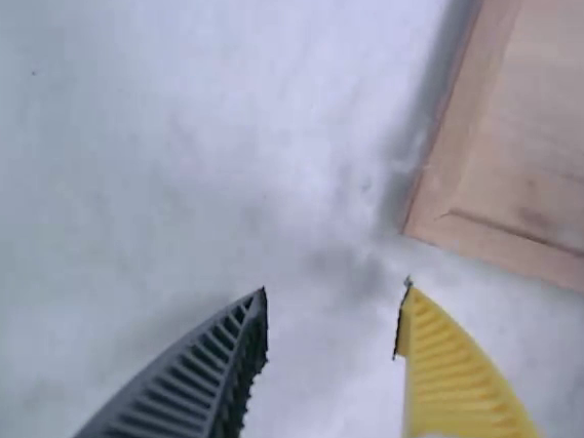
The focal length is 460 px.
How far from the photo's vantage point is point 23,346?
13.9 centimetres

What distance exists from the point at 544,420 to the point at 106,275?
0.439ft

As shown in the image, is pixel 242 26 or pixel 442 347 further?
pixel 242 26

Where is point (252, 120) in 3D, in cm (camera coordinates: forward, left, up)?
(13.0, 1.1, 2.8)

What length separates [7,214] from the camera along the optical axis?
13.6cm

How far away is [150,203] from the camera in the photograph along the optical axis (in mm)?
134

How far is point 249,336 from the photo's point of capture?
108 millimetres

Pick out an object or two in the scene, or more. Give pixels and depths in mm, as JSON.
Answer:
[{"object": "square wooden tray", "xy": [519, 253], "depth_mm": 127}, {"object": "bare white table", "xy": [170, 132], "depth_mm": 132}]

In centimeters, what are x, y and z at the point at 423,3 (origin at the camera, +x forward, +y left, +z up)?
(12.5, -3.5, 5.8)

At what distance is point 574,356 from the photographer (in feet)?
0.432

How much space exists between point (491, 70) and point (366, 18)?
3.6 centimetres

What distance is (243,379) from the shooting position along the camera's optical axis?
10.1 cm

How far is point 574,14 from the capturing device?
0.404 ft

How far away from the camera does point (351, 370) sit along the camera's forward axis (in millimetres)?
135

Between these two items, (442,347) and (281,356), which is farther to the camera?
(281,356)

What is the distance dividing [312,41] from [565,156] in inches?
2.98

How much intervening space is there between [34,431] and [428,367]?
0.395ft
